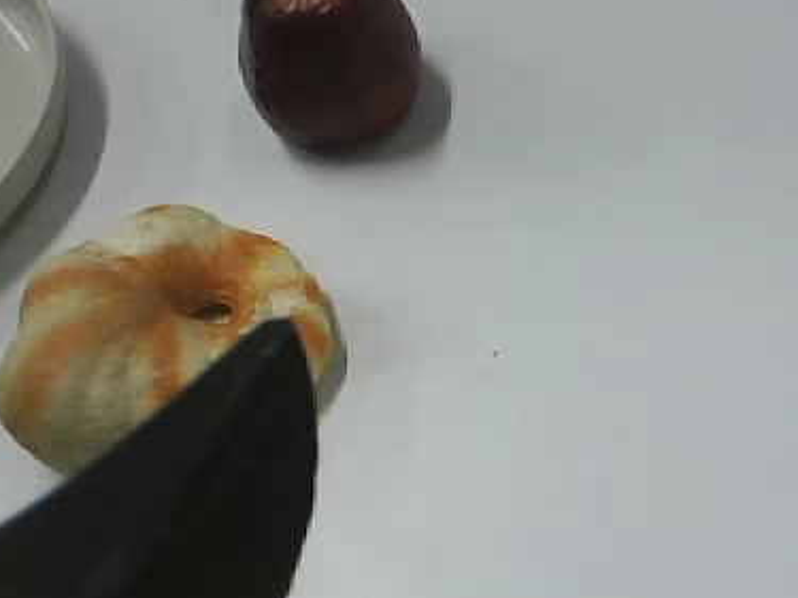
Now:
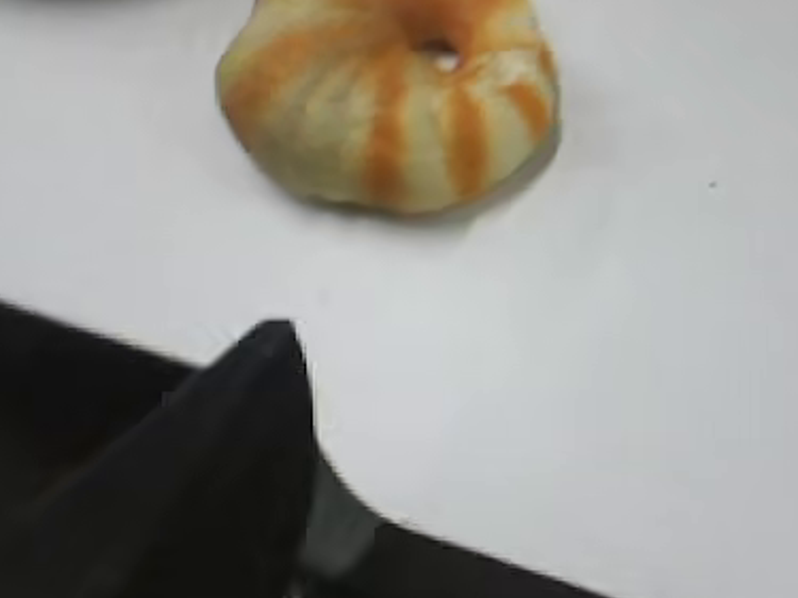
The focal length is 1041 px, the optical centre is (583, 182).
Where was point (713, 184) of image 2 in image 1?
[494, 354]
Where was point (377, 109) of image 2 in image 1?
[157, 372]
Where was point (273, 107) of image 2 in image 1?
[53, 401]
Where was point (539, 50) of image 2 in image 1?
[305, 283]
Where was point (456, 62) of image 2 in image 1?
[231, 316]
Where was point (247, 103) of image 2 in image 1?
[26, 406]
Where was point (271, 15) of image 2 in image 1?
[36, 322]
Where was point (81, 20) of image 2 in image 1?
out of view
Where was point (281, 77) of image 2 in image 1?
[56, 371]
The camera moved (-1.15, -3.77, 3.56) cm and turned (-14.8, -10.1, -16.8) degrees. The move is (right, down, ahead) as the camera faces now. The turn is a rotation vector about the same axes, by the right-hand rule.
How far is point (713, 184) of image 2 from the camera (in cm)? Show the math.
Same point in image 1: (494, 354)
Lens distortion: small
Without the rotation = (494, 354) rotated by (14.8, 10.1, 16.8) degrees = (670, 80)
Disparity in y = 80 - 184 = -104 px
Pixels from centre = 80 - 182 = -102 px
Depth = (focal length * move down - pixels from centre * move ahead) / disparity = (1041 * (-3.77) - (-102) * 3.56) / (-104) = (-3924.57 - (-363.12)) / (-104) = -3561.45 / (-104) = 34.2 cm
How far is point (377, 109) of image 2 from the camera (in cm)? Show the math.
Same point in image 1: (157, 372)
Lens distortion: small
Without the rotation = (157, 372) rotated by (14.8, 10.1, 16.8) degrees = (361, 3)
Disparity in y = 3 - 109 = -106 px
Pixels from centre = 3 - 182 = -179 px
Depth = (focal length * move down - pixels from centre * move ahead) / disparity = (1041 * (-3.77) - (-179) * 3.56) / (-106) = (-3924.57 - (-637.24)) / (-106) = -3287.33 / (-106) = 31.0 cm
